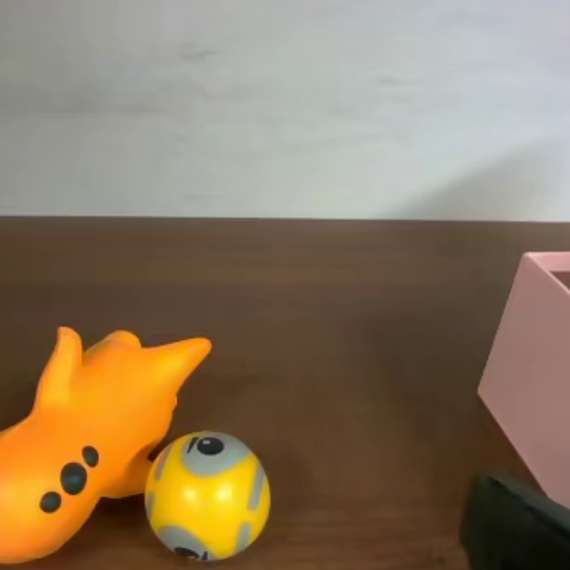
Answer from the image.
Does nudging the orange toy on its right side, as the camera sees it, move it closer or farther, relative to the yellow ball?
(A) farther
(B) closer
A
If the orange toy were turned to face toward the yellow ball, which way would it face in the image, left or right?
(A) left
(B) right
B
